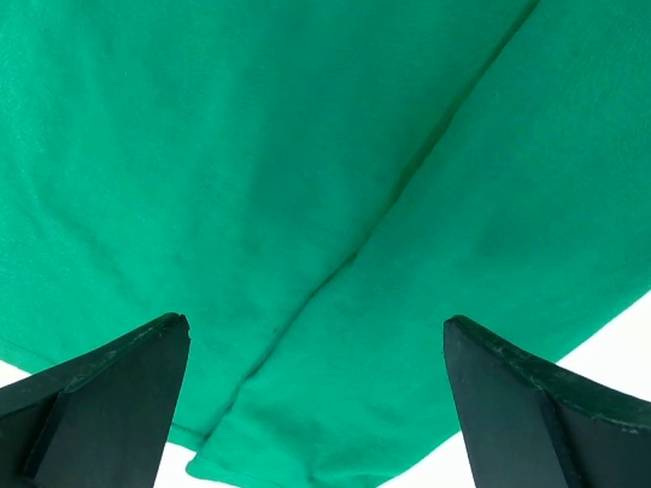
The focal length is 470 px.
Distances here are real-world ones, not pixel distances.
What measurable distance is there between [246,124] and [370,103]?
0.04 m

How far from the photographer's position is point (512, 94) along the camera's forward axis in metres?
0.14

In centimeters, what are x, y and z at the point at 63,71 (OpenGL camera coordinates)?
(-8.8, 5.8, -16.1)

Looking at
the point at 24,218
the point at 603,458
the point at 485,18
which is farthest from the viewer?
the point at 24,218

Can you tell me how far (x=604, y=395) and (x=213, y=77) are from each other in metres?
0.14

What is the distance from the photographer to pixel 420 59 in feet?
0.45

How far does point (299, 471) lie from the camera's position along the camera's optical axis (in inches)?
9.56

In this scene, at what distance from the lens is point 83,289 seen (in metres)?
0.22

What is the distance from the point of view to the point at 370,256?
17.4 centimetres

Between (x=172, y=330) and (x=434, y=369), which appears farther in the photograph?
(x=434, y=369)

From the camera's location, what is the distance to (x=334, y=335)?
20.0 centimetres

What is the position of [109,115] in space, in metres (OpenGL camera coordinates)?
(-0.076, 0.045, -0.167)

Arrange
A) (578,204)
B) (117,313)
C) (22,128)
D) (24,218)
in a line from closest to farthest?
1. (578,204)
2. (22,128)
3. (24,218)
4. (117,313)

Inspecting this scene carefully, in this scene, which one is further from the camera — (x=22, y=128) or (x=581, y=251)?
(x=22, y=128)

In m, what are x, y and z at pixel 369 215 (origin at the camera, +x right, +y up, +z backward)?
(0.016, 0.010, -0.168)

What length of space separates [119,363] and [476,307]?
0.13 metres

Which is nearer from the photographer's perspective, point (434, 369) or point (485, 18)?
point (485, 18)

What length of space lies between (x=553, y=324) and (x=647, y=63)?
0.302ft

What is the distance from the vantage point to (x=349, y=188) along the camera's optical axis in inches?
6.45

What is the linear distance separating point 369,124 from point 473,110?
0.03 m

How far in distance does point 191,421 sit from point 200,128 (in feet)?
0.56

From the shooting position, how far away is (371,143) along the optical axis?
0.504ft

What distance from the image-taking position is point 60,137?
176mm
